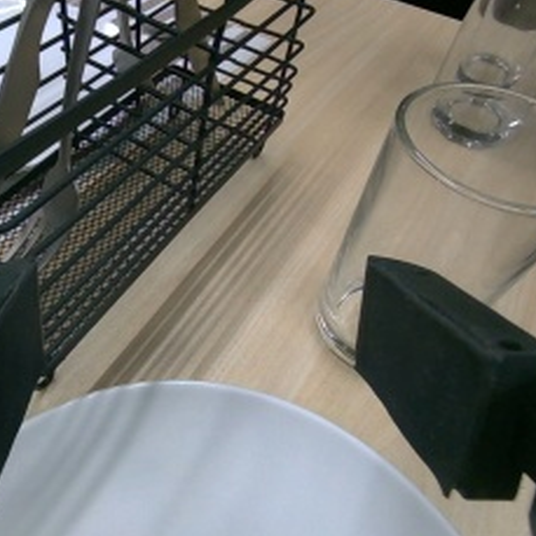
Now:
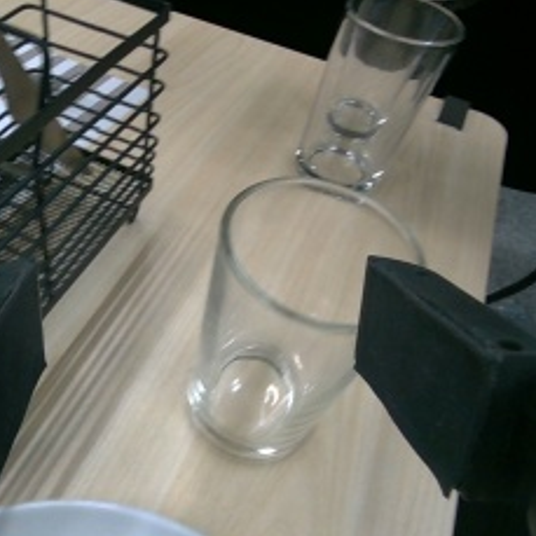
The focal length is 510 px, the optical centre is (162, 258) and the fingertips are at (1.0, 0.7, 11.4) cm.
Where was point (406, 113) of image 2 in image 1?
out of view
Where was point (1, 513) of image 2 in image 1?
[149, 386]
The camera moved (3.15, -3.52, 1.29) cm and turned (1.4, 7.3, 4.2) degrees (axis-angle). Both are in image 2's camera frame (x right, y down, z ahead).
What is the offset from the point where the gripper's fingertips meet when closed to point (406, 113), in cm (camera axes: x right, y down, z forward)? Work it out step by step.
Match in image 1: out of view, so can't triangulate
Estimated depth ≈ 29.0 cm
Right of the camera = (x - centre x) × depth / focal length = (406 - 162) × 29.0 / 510 = 13.9 cm
Down from the camera = (y - centre y) × depth / focal length = (113 - 258) × 29.0 / 510 = -8.2 cm
From the fingertips = (right, down, depth) - fingertips = (13.9, -8.2, 29.0) - (1.0, 0.7, 11.4) = (12.9, -8.9, 17.6) cm
If I closed now, would that point be between the fingertips? no
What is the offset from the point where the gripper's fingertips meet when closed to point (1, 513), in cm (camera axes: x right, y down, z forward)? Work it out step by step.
Match in image 1: (149, 386)
Lens distortion: small
Corrected for the turn = (149, 386) rotated by (-1.4, -7.3, -4.2) degrees = (93, 404)
Shift in y = 404 - 513 = -109 px
Pixels from centre = 404 - 258 = 146 px
Depth = (focal length × move down - pixels from centre × move ahead) / shift = (510 × (-3.52) - 146 × 1.29) / (-109) = (-1795.2 - 188.34) / (-109) = -1983.54 / (-109) = 18.2 cm
Right of the camera ≈ -5.9 cm
Down from the camera ≈ 9.2 cm
From the fingertips = (right, down, depth) - fingertips = (-5.9, 9.2, 18.2) - (1.0, 0.7, 11.4) = (-6.9, 8.5, 6.8) cm
If I closed now, would that point be between the fingertips? no
